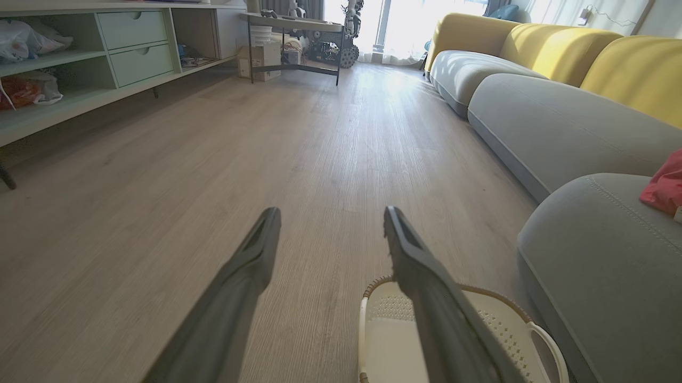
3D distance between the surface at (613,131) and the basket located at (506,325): 73.1 centimetres
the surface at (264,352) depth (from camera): 49.5 centimetres
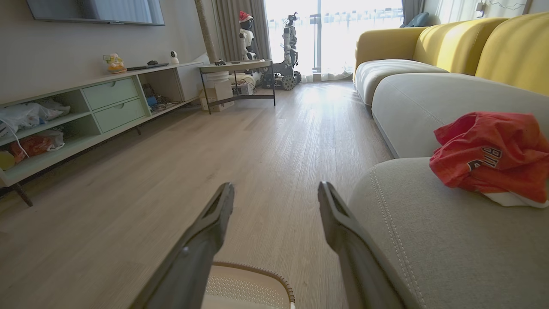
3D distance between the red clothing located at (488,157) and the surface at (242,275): 47.2 centimetres
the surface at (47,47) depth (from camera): 150.8 centimetres
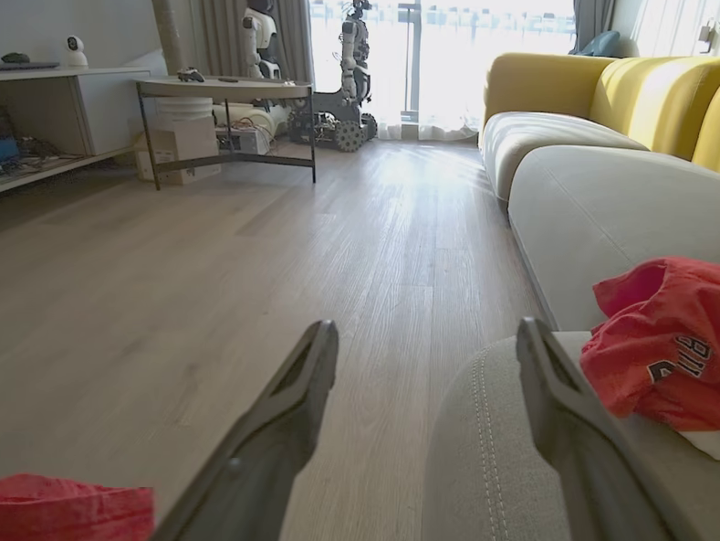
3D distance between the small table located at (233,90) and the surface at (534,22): 258.1 centimetres
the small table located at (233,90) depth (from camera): 204.7 centimetres
